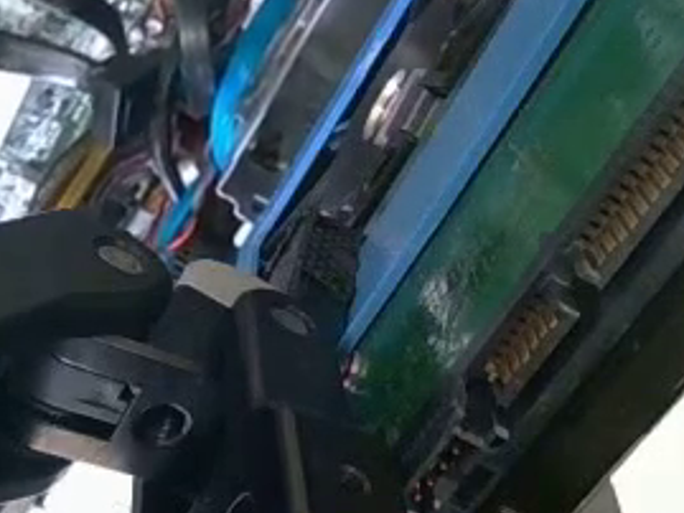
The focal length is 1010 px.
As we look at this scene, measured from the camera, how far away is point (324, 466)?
0.089 m

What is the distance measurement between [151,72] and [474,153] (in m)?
0.079

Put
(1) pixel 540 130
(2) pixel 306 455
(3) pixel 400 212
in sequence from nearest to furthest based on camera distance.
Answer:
(2) pixel 306 455, (1) pixel 540 130, (3) pixel 400 212

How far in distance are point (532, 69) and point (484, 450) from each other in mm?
45

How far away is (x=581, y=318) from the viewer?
0.099 m

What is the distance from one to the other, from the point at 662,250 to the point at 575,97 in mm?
23

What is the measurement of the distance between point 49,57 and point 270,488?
0.122 metres

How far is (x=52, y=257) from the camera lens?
10.3 cm

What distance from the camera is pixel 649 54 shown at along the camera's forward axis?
0.100 metres

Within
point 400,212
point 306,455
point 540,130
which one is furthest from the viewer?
point 400,212

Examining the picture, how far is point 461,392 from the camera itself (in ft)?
0.343

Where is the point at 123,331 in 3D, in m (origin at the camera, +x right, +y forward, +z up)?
(-0.023, 0.104, -0.008)

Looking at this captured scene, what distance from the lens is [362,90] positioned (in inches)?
6.57

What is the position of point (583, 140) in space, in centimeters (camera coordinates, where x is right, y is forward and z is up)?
(2.5, 10.4, 1.2)

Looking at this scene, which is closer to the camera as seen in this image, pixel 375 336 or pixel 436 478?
pixel 436 478

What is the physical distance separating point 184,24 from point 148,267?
0.154 m

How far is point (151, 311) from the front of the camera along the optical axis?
0.353ft

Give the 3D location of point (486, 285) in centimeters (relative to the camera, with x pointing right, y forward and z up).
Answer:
(1.6, 10.9, -0.3)

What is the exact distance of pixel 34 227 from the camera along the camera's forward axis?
0.350ft

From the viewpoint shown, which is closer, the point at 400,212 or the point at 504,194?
the point at 504,194

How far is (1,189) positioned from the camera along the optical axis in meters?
0.380

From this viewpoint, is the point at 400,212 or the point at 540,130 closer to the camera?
the point at 540,130
